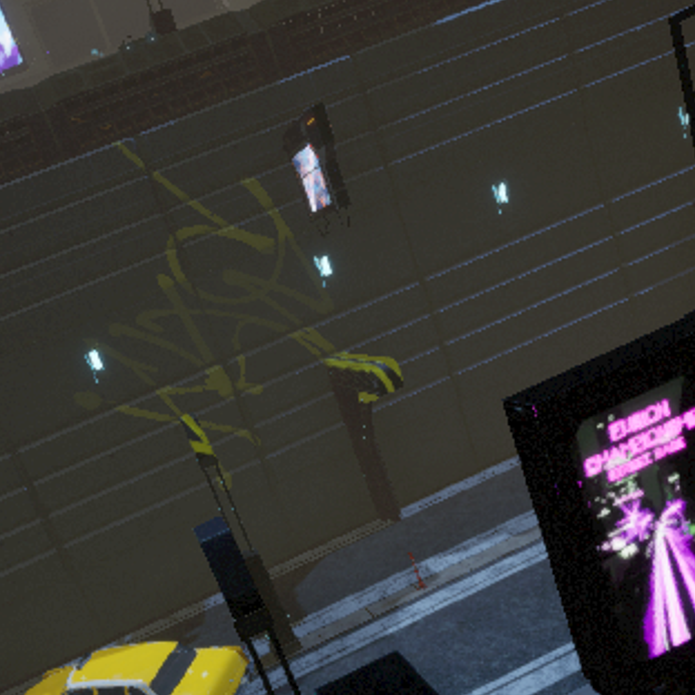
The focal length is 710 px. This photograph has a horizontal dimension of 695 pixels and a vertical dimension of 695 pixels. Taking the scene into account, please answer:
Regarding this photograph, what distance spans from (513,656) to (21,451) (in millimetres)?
12524

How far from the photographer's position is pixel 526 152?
2198 cm

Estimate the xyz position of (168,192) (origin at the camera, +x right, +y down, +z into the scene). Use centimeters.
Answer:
(-461, -378, 1830)

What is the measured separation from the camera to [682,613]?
743 centimetres

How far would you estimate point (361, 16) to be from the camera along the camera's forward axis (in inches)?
819

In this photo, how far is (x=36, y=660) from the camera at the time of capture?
1742cm

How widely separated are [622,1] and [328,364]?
41.7 feet

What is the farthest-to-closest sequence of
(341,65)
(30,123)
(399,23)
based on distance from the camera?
(399,23) > (341,65) > (30,123)

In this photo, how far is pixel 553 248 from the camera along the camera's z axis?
72.7ft

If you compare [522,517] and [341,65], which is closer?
[522,517]

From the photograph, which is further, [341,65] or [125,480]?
[341,65]

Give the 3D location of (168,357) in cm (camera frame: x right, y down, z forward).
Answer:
(-481, 31, 1857)

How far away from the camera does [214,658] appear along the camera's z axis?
486 inches

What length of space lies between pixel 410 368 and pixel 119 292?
27.2 feet

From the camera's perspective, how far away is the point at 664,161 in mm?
23559

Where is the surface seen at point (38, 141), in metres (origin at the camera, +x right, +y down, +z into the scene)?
(-7.69, -5.00, 17.69)

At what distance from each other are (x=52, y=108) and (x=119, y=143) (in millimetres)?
1869

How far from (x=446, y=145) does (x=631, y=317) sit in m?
7.69

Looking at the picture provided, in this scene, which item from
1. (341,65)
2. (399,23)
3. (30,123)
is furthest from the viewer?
(399,23)

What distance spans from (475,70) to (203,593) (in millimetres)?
15959

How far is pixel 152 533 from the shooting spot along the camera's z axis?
1829cm

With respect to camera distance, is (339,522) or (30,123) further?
(339,522)

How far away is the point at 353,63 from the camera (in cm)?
2001
